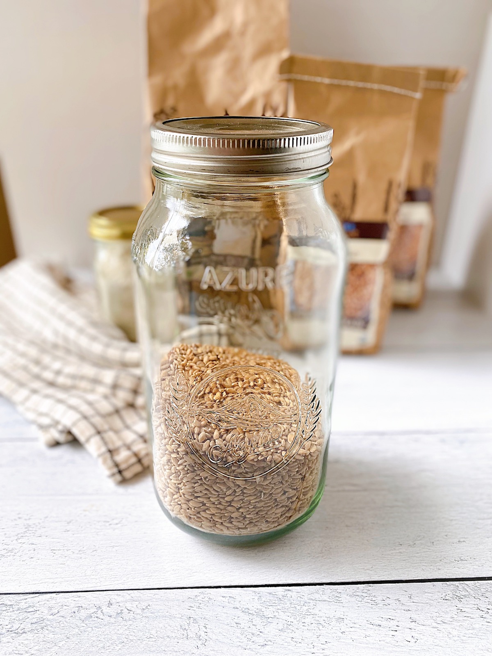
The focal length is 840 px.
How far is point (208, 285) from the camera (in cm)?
64.1
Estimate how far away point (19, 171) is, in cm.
84.2
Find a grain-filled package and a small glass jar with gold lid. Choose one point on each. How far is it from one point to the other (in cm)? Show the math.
Grain-filled package: at (361, 173), depth: about 65.5 cm
Small glass jar with gold lid: at (115, 265), depth: about 69.4 cm
Gap in the image plane: about 21.1 cm
Depth gap = 69.4 - 65.5 = 3.9 cm
Total distance = sqrt(gap in the image plane^2 + depth gap^2) = sqrt(21.1^2 + 3.9^2) = 21.5 cm
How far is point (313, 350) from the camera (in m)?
0.70
